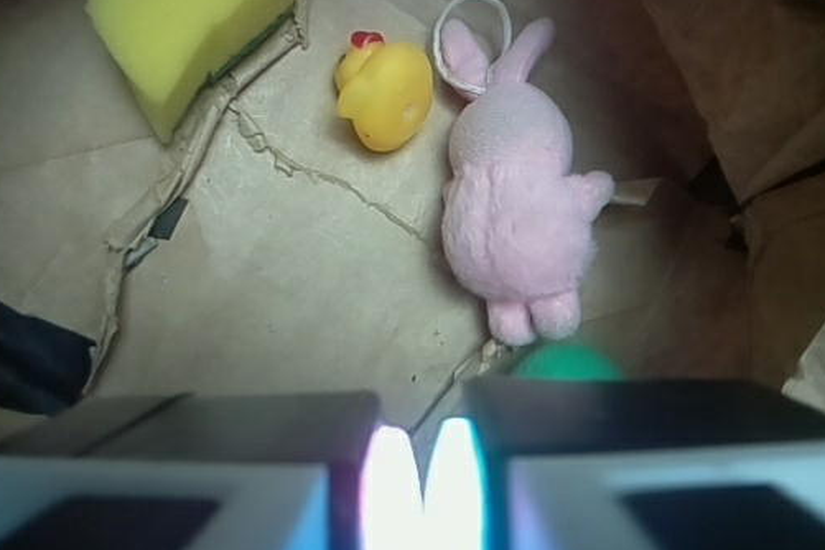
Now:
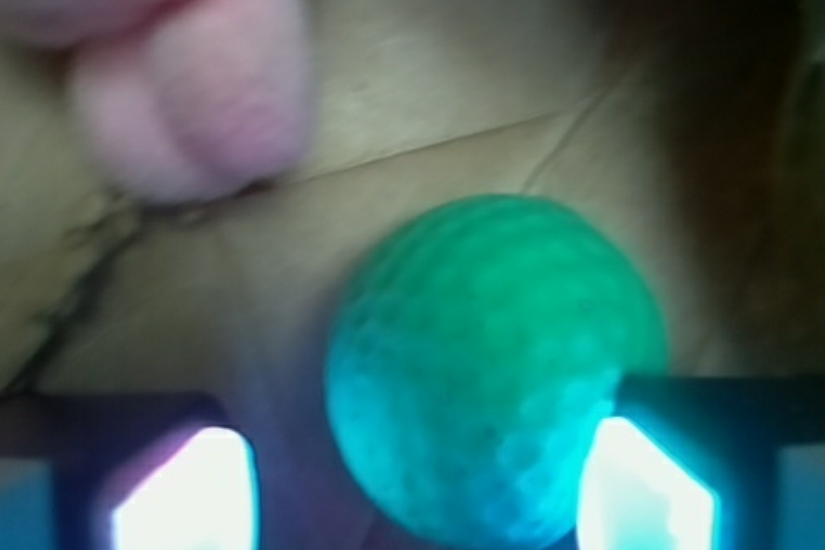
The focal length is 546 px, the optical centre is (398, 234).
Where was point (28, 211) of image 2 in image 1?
[452, 344]
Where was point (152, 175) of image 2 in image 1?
[518, 339]
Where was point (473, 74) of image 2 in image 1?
[617, 287]
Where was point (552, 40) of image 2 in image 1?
[651, 271]
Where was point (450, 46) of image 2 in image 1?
[608, 276]
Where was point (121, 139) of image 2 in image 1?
[511, 328]
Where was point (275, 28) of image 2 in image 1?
[574, 305]
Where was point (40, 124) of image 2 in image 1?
[457, 311]
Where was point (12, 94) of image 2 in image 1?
[448, 300]
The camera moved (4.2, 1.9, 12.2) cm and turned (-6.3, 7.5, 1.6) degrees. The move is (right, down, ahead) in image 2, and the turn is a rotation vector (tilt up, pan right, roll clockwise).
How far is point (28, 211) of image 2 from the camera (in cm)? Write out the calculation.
Same point in image 1: (452, 344)
Lens distortion: too large to triangulate
Estimated depth ≈ 6.7 cm
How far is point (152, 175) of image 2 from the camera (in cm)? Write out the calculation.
Same point in image 1: (518, 339)
Lens distortion: small
With the camera's turn undone = (518, 339) rotated by (6.3, -7.5, -1.6) degrees = (445, 274)
Disparity in x = 445 - 152 = 293 px
Pixels from centre = 445 - 398 = 47 px
Depth = (focal length * move right - pixels from centre * move ahead) / disparity = (546 * 4.2 - 47 * 12.2) / 293 = (2293.2 - 573.4) / 293 = 1719.8 / 293 = 5.9 cm
